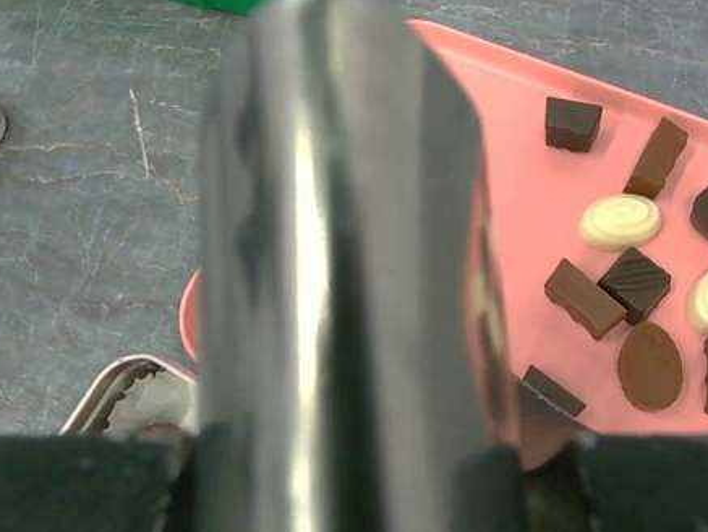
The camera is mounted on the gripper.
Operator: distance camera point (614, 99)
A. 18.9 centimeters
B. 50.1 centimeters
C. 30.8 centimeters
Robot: C
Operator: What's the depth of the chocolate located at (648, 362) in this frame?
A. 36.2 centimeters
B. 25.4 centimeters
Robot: B
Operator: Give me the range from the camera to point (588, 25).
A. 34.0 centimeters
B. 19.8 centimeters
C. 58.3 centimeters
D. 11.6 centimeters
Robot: A
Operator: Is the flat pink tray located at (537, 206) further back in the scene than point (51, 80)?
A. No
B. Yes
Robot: A
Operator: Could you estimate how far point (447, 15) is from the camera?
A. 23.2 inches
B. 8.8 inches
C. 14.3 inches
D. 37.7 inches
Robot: C
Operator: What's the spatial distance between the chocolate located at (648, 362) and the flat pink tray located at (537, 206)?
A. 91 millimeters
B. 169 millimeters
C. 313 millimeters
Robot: A
